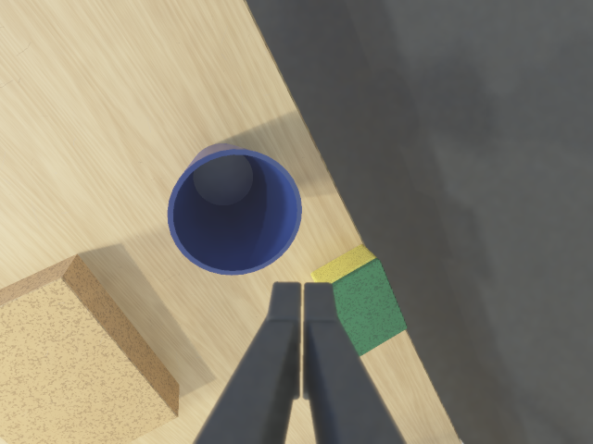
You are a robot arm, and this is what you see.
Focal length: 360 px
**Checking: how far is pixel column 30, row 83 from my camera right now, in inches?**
about 9.4 inches

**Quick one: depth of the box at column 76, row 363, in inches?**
about 10.8 inches

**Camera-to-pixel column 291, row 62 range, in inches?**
about 27.0 inches

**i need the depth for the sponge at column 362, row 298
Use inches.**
about 13.0 inches

